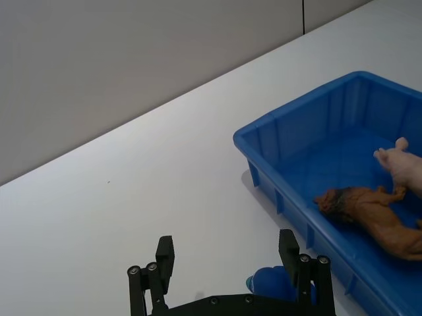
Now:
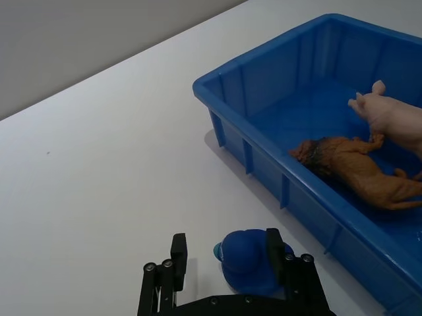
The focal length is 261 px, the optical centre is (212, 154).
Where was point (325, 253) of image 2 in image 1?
[345, 294]
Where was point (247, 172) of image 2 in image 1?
[278, 212]
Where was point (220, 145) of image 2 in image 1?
[255, 185]
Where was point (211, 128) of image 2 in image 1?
[248, 169]
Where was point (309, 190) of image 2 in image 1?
[328, 239]
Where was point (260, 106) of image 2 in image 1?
[292, 151]
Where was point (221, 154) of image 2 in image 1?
[256, 193]
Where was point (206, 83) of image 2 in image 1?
[245, 135]
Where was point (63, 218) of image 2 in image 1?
[120, 240]
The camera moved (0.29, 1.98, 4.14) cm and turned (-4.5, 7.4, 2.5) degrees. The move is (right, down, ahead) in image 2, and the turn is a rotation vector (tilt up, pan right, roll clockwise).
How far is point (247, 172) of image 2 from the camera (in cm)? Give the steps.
Same point in image 1: (278, 212)
Lens distortion: small
Corrected for the turn = (278, 212) rotated by (4.5, -7.4, -2.5) degrees = (244, 188)
Shift in y = 188 − 172 = 16 px
Pixels from centre = 188 − 154 = 34 px
Depth = (focal length × move down − pixels from centre × move ahead) / shift = (261 × 1.98 − 34 × 4.14) / 16 = (516.78 − 140.76) / 16 = 376.02 / 16 = 23.5 cm
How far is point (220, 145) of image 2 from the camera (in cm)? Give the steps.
Same point in image 1: (255, 185)
Lens distortion: small
Corrected for the turn = (255, 185) rotated by (4.5, -7.4, -2.5) degrees = (222, 163)
Shift in y = 163 − 145 = 18 px
Pixels from centre = 163 − 154 = 9 px
Depth = (focal length × move down − pixels from centre × move ahead) / shift = (261 × 1.98 − 9 × 4.14) / 18 = (516.78 − 37.26) / 18 = 479.52 / 18 = 26.6 cm
